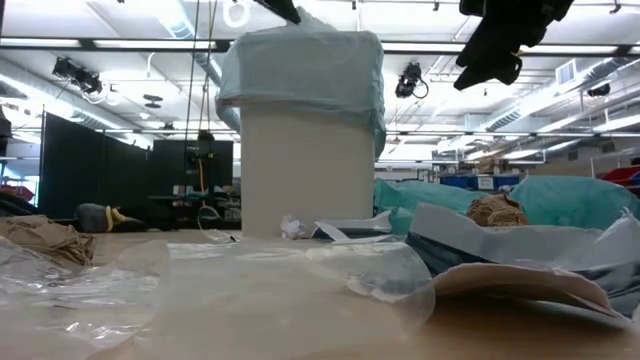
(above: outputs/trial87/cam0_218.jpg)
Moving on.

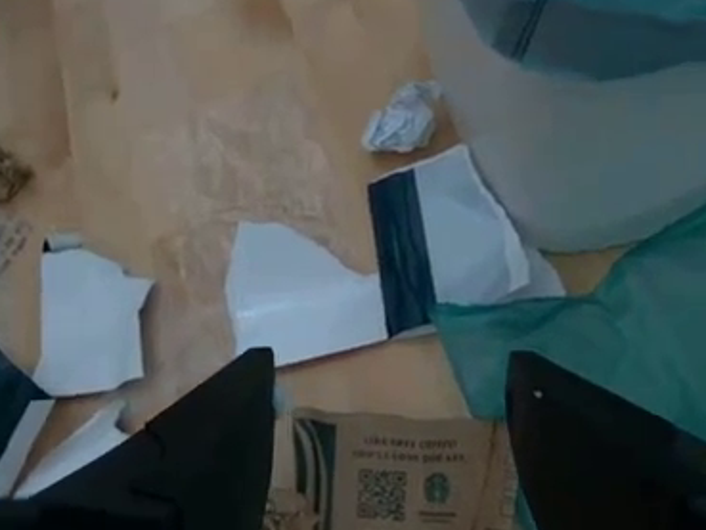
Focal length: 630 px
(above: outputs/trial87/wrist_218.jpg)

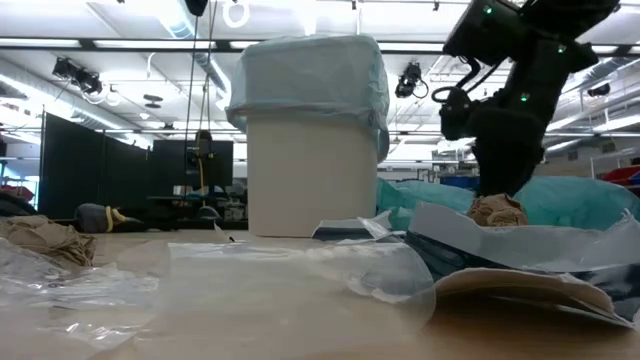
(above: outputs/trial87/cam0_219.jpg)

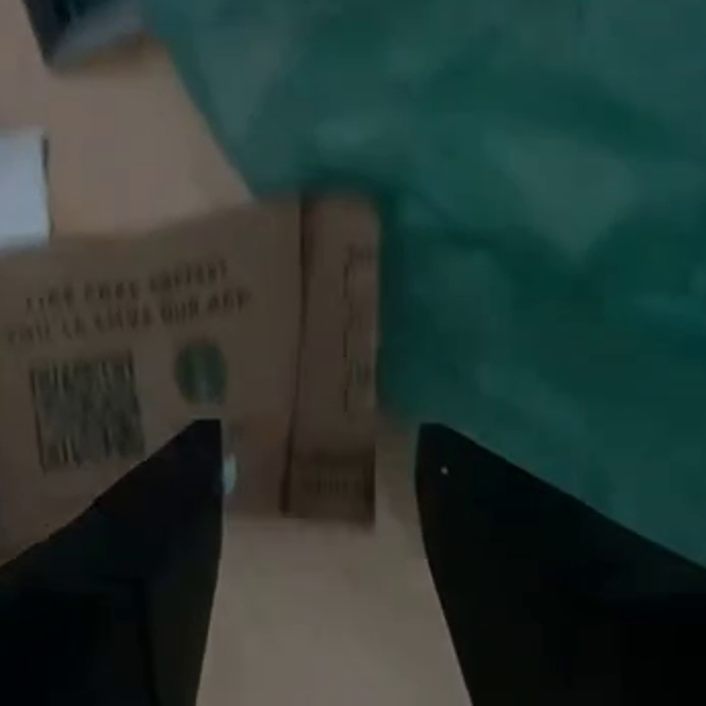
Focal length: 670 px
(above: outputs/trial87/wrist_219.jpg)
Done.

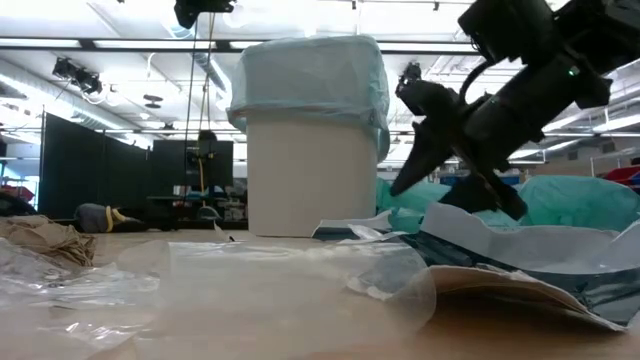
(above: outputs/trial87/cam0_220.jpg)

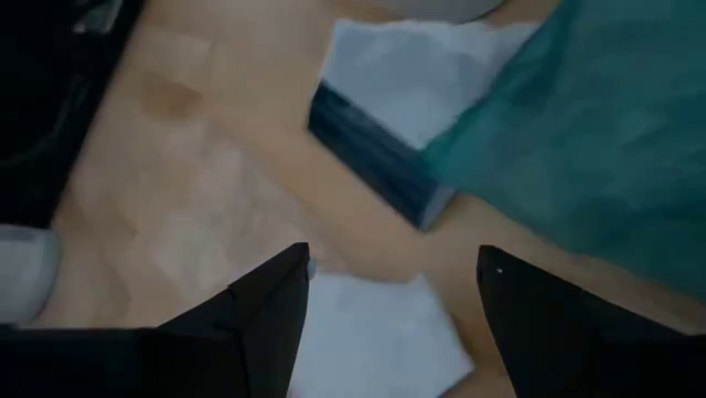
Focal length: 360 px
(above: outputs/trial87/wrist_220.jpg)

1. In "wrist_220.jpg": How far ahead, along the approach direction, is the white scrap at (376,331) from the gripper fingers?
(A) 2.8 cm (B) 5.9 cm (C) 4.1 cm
(A)
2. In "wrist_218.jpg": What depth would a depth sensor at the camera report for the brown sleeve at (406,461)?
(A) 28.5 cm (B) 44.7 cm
(A)
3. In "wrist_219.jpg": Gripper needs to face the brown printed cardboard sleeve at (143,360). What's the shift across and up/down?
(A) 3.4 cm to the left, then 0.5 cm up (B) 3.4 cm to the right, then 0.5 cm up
(A)
